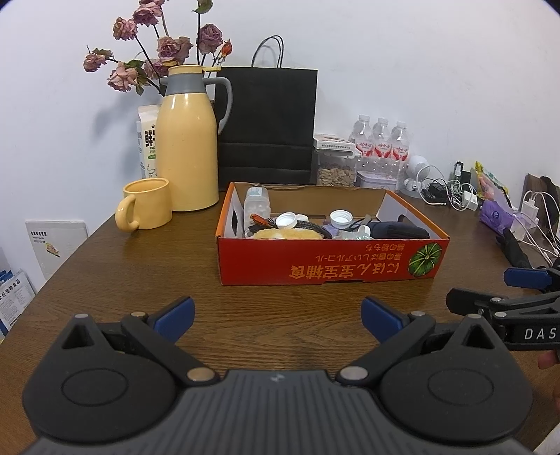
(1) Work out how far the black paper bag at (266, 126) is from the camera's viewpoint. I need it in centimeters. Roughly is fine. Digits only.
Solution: 61
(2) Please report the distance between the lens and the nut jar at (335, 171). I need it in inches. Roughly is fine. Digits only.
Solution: 26
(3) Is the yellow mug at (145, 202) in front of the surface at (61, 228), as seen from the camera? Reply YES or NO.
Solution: YES
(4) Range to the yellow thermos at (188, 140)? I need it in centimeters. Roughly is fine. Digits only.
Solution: 48
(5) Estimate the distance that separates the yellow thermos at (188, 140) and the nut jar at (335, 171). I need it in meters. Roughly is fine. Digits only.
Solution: 0.37
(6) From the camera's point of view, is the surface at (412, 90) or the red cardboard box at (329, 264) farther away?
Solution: surface at (412, 90)
